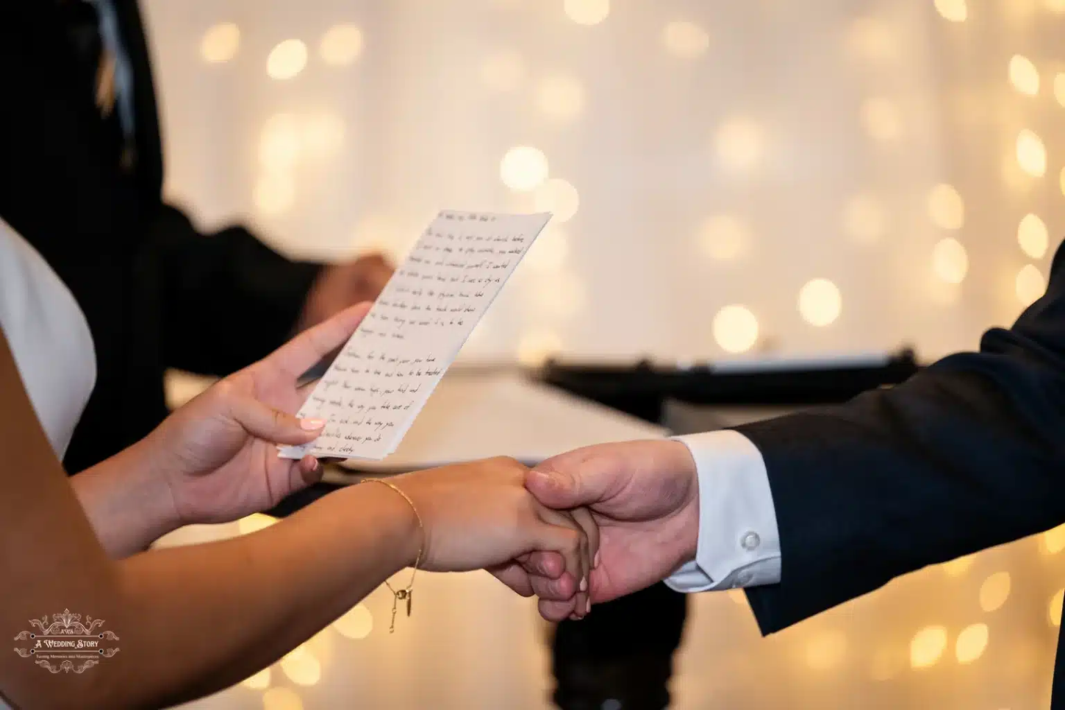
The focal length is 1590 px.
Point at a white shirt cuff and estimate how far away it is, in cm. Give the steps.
Location: (729, 517)
Edge pixels: (729, 430), (732, 586)
Apparent size = sqrt((732 - 729)^2 + (586 - 430)^2) = 156 px
Actual size: about 8.9 cm
Distance = focal length * actual size / apparent size = 1590 * 8.9 / 156 = 90.7 cm
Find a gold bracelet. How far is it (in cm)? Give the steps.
Location: (417, 560)
Edge pixels: (394, 632), (399, 487)
Apparent size = sqrt((399 - 394)^2 + (632 - 487)^2) = 145 px
Actual size: about 7.8 cm
Distance = focal length * actual size / apparent size = 1590 * 7.8 / 145 = 85.5 cm
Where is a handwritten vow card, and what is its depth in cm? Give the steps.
Location: (414, 333)
Edge pixels: (321, 455), (504, 216)
Apparent size = sqrt((504 - 321)^2 + (455 - 216)^2) = 301 px
Actual size: about 16.1 cm
Distance = focal length * actual size / apparent size = 1590 * 16.1 / 301 = 85.0 cm
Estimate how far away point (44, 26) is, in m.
1.164
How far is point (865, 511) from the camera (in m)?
0.882
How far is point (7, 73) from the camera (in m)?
1.124
